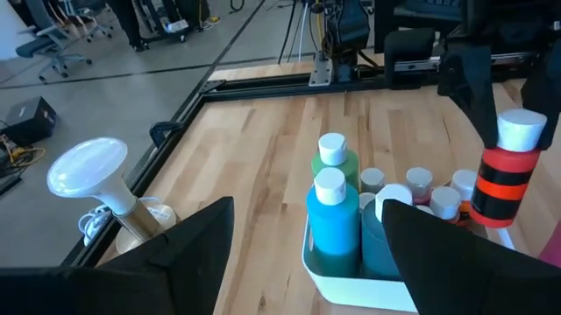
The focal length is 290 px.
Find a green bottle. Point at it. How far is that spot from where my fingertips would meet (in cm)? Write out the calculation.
Where the fingertips would meet: at (309, 209), depth ≈ 11.0 cm
Green bottle: at (336, 157), depth ≈ 27.9 cm
Forward = object depth − fingertip depth = 27.9 − 11.0 = 16.9 cm
Right of the fingertips ≈ 4.2 cm
Down from the fingertips ≈ -2.2 cm
Distance = √(forward² + right² + down²) = √(16.9² + 4.2² + (-2.2)²) = 17.6 cm
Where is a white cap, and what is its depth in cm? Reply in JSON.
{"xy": [521, 122], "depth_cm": 19.3}
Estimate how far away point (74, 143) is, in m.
2.440
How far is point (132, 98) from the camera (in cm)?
288.2
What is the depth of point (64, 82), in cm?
359.1
